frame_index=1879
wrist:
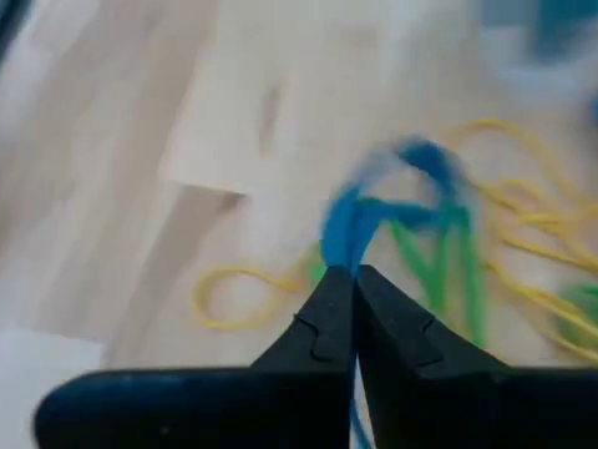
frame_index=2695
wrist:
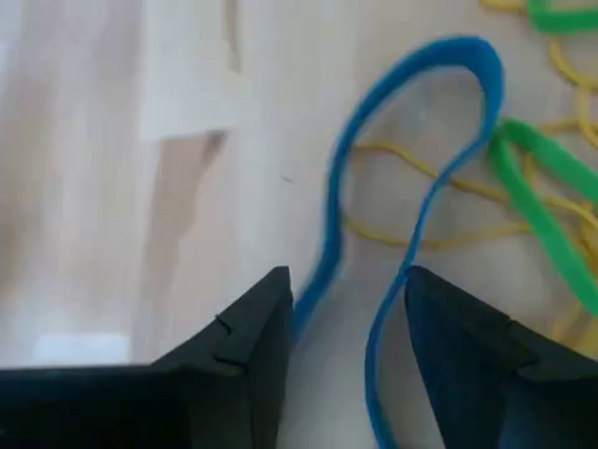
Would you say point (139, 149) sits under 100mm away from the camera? No
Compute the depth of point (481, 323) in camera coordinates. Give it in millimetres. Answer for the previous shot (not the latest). 157mm
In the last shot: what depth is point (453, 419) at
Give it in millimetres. 80mm
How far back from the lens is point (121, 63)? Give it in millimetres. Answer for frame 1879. 202mm
